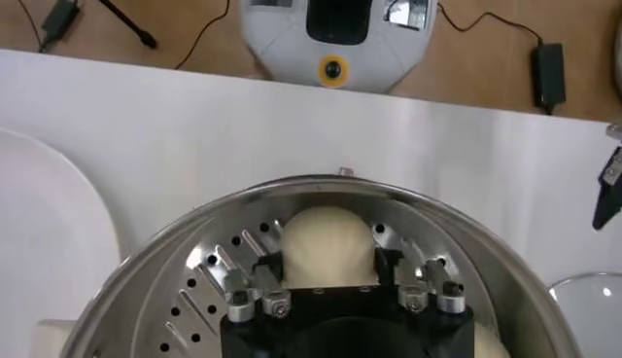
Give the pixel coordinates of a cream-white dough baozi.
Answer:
(328, 243)

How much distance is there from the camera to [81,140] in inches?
13.93

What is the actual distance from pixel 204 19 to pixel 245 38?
10.20 inches

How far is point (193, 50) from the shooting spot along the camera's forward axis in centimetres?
104.9

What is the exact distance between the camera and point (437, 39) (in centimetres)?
113.0

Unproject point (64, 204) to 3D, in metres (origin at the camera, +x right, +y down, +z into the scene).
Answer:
(-0.276, 0.022, 0.350)

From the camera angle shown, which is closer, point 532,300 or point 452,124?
point 532,300

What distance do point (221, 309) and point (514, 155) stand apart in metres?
0.373

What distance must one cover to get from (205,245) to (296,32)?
78.5 centimetres

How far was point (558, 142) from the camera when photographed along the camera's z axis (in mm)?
394

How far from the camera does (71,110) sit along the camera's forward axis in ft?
1.152

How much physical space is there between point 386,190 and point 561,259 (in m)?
0.331

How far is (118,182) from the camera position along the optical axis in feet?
1.181

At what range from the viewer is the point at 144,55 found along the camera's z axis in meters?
1.046

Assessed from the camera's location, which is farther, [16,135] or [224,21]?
[224,21]

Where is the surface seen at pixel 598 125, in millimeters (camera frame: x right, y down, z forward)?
(358, -75, 399)

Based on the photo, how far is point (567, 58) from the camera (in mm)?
1170
